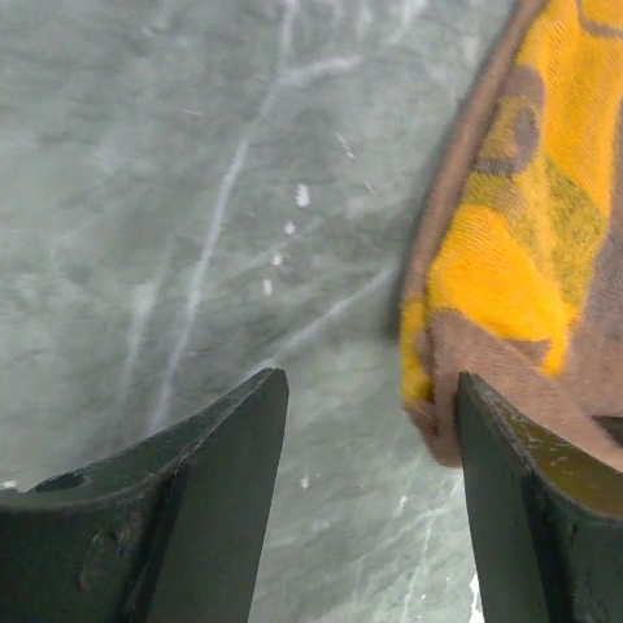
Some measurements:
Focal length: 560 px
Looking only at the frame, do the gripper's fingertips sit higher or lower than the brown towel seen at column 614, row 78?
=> lower
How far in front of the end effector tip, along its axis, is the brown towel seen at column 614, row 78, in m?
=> 0.137 m
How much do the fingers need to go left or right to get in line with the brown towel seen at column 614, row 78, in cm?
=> right 9.5 cm
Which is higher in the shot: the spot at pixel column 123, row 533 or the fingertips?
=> the fingertips
